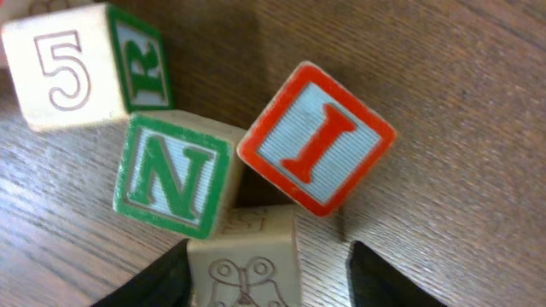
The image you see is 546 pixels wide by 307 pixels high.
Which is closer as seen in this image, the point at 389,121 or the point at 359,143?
the point at 359,143

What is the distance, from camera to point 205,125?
0.082 metres

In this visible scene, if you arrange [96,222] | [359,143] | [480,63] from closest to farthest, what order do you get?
[359,143] < [480,63] < [96,222]

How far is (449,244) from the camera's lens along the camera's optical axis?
10.2cm

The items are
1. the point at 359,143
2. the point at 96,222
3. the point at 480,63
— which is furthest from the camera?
the point at 96,222

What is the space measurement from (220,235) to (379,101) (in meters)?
0.070

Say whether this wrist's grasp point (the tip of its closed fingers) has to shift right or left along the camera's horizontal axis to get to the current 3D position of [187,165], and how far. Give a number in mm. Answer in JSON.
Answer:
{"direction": "left", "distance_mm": 22}

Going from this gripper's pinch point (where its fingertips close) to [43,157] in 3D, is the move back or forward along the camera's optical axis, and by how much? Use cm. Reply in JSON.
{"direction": "forward", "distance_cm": 1.8}

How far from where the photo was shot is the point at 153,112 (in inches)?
3.14

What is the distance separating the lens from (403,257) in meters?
0.104

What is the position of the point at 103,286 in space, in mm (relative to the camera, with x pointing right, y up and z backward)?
(-72, -58, -119)

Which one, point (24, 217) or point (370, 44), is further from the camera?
point (24, 217)

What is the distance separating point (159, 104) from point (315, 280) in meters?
0.088

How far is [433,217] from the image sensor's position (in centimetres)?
10.1

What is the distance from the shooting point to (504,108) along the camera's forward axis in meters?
0.094

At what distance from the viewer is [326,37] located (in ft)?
0.314

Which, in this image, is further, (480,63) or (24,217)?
(24,217)

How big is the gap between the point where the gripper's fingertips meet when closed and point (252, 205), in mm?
20

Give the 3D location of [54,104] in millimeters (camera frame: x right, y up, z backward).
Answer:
(-60, 13, -76)

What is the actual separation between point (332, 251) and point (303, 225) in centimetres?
1.5

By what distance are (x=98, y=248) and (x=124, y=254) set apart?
1.2 centimetres

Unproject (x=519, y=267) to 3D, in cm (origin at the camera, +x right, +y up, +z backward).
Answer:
(9.1, -4.2, -10.1)

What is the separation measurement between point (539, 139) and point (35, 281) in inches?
8.19

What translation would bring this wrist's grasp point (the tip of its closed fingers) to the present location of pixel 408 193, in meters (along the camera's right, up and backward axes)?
(0.051, 0.020, -0.006)

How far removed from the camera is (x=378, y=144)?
68mm

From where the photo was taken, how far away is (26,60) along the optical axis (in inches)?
2.95

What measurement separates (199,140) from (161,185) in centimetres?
1.7
